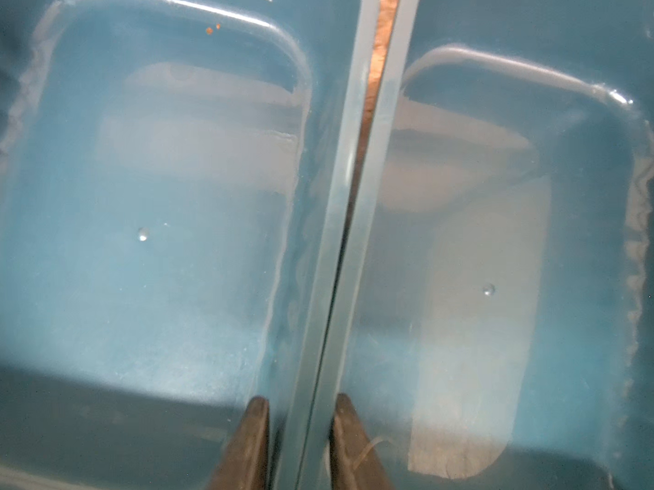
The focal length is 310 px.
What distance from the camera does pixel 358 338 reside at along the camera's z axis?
14.7cm

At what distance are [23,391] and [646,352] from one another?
28.8cm

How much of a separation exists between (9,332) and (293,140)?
15.2 centimetres

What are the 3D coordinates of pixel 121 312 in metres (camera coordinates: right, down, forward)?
(-0.095, 0.029, 0.135)

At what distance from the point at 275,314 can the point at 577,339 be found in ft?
0.484

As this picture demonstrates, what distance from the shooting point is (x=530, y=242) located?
0.165 metres

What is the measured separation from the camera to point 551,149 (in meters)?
0.168

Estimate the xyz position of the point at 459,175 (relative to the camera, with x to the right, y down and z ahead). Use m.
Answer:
(0.065, -0.033, 0.160)

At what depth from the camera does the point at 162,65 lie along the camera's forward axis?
141 millimetres

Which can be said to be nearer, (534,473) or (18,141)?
(18,141)

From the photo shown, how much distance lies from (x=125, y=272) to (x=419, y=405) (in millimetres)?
148

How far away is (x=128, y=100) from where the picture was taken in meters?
0.138

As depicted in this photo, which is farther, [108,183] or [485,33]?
[485,33]

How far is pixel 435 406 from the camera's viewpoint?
15.1cm

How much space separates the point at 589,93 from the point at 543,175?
4.8 centimetres

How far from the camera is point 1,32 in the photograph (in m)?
0.118

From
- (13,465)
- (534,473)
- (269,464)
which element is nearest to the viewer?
(269,464)

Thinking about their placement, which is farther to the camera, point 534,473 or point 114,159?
point 534,473

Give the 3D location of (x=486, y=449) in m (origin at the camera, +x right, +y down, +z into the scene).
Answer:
(0.073, 0.088, 0.153)

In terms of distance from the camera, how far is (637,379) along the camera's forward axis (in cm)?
16.4

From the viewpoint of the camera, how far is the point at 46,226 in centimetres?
13.0

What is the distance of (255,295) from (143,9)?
140mm

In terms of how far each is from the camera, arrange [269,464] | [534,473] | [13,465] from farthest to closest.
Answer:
[534,473], [13,465], [269,464]
